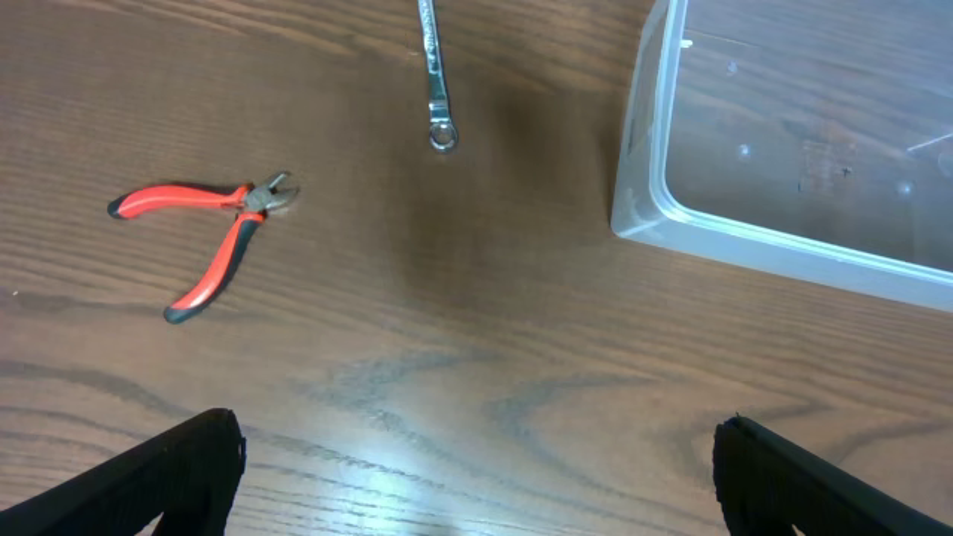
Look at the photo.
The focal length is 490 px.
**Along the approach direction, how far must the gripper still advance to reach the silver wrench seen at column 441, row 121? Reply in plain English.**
About 25.6 centimeters, forward only.

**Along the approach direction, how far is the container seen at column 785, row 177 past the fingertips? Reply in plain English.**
Roughly 25.4 centimeters ahead of the tips.

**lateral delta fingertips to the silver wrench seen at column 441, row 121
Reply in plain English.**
It's 2.5 centimeters to the left.

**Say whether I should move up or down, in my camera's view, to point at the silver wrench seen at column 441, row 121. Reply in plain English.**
It has to go up to point at the silver wrench seen at column 441, row 121.

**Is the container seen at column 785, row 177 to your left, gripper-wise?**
No.

